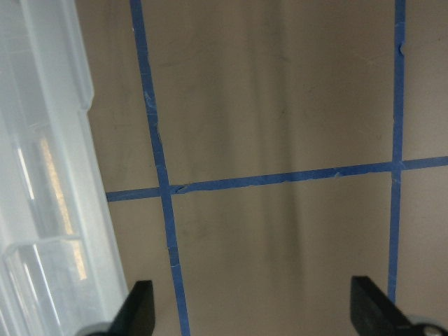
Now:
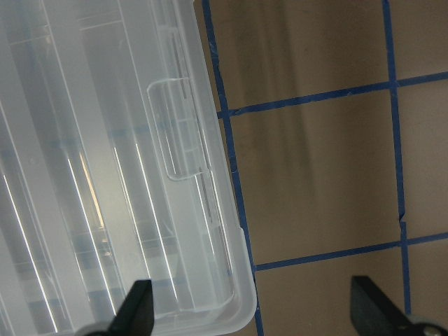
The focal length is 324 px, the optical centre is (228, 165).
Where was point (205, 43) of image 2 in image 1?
[138, 92]
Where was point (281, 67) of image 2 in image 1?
[247, 134]
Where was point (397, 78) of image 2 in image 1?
[404, 158]
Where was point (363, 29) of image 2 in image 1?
[364, 90]
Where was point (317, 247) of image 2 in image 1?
out of view
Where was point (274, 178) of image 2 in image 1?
[228, 276]
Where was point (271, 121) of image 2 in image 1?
[229, 204]
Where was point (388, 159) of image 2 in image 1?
[379, 260]
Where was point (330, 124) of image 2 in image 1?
[307, 212]
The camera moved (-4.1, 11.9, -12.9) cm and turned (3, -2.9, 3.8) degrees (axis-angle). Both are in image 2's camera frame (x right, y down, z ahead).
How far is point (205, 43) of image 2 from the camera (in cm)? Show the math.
In image 1: (138, 92)
Lens distortion: small
With the camera's turn undone = (138, 92) rotated by (-3, 2.9, -3.8) degrees = (152, 116)
Parallax in y = 116 − 43 = 73 px
Pixels from centre = 116 − 165 = -49 px
Depth = (focal length × move down − pixels from centre × move ahead) / parallax = (324 × 11.9 − (-49) × (-12.9)) / 73 = (3855.6 − 632.1) / 73 = 3223.5 / 73 = 44.2 cm
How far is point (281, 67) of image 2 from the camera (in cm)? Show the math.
In image 1: (247, 134)
Lens distortion: small
With the camera's turn undone = (247, 134) rotated by (-3, 2.9, -3.8) degrees = (262, 149)
Parallax in y = 149 − 67 = 82 px
Pixels from centre = 149 − 165 = -16 px
Depth = (focal length × move down − pixels from centre × move ahead) / parallax = (324 × 11.9 − (-16) × (-12.9)) / 82 = (3855.6 − 206.4) / 82 = 3649.2 / 82 = 44.5 cm
